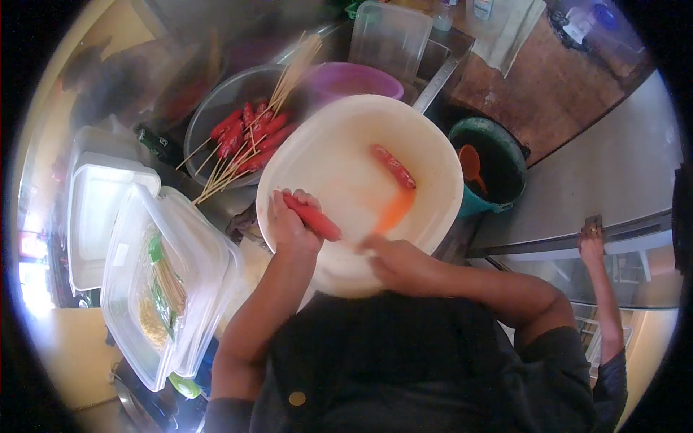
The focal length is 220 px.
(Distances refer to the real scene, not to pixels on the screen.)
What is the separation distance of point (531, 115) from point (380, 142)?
864 millimetres

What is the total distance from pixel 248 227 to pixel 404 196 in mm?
339

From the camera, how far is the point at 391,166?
442 mm

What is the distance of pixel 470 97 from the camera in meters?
0.841

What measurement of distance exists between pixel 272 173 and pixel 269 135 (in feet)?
0.447

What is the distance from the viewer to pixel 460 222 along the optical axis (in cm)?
123.0

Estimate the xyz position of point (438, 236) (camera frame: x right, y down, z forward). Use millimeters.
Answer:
(144, 30, 351)

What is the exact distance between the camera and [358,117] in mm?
390

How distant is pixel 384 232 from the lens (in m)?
0.441

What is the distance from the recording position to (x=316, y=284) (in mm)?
340

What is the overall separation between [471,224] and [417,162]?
39.27 inches

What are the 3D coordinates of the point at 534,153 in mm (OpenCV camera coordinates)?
(958, -345, 834)

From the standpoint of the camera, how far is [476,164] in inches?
38.73

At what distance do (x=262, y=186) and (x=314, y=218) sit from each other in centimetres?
11.3

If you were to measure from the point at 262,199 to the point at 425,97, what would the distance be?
0.464 metres

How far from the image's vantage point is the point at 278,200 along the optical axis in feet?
1.104

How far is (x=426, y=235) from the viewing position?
0.366 metres

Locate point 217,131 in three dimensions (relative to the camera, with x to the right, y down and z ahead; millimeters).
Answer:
(-323, -211, 433)
